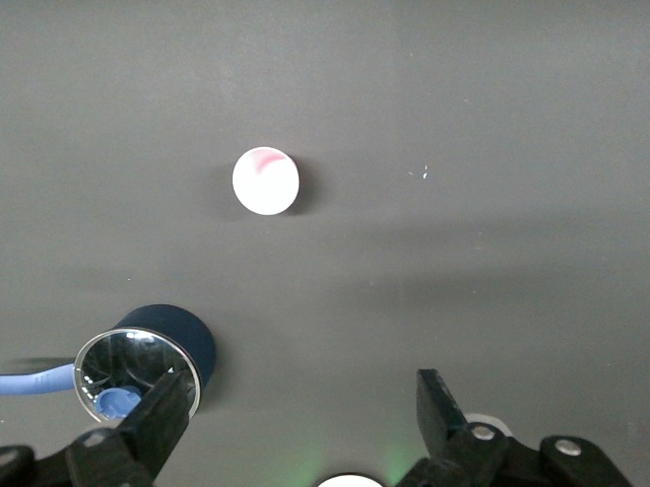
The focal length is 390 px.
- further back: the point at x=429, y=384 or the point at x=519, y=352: the point at x=519, y=352
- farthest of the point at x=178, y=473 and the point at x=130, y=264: the point at x=178, y=473
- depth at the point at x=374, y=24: 46.9 cm
